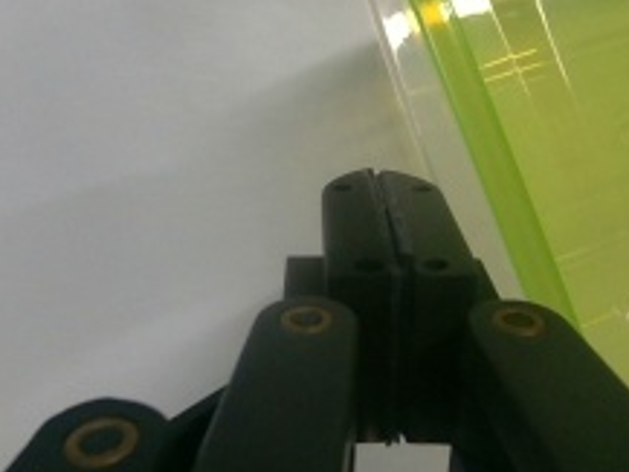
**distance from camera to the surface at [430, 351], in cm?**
Approximately 8.2 centimeters.

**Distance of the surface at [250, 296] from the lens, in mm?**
Approximately 131 millimeters.

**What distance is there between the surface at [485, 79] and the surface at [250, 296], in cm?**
Approximately 7.7 centimeters.

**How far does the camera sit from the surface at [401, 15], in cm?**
Approximately 14.8 centimeters.

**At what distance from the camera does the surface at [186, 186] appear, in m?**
Approximately 0.132 meters.

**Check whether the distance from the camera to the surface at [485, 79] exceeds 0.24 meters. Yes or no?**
No.

